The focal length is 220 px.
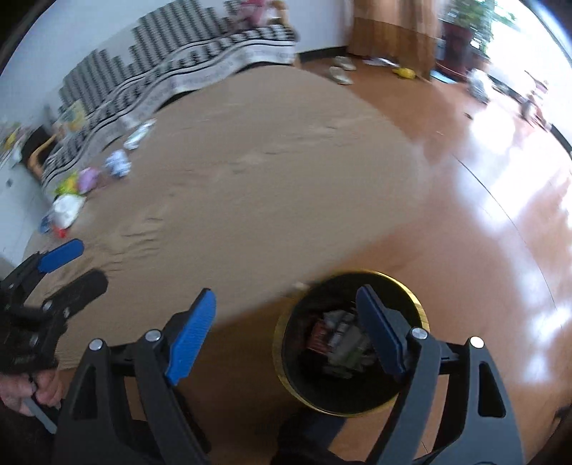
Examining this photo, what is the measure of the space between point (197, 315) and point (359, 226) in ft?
0.471

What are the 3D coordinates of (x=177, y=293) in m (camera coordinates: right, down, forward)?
(-0.101, 0.055, 0.178)

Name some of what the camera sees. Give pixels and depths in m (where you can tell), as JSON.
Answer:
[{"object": "wooden table", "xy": [267, 186], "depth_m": 0.219}, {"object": "shiny wood floor", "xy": [500, 179]}]

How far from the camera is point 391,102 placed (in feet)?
3.312

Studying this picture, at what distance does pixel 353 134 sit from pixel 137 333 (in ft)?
1.072

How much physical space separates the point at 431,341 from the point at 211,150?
11.98 inches

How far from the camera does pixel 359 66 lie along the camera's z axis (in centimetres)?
134.9

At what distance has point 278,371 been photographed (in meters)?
0.287

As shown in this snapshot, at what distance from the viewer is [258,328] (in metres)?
0.570

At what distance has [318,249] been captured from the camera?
0.177m

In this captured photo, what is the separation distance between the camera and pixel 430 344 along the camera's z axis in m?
0.061

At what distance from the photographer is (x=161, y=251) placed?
0.670ft

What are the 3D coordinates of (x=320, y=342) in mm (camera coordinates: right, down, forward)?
(81, 266, 491)

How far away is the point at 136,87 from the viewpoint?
2.224 ft

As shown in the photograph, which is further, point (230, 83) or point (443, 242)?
point (443, 242)

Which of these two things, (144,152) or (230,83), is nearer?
(144,152)

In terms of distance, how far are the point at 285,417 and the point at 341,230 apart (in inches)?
21.50

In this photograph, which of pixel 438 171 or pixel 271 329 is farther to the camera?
pixel 438 171
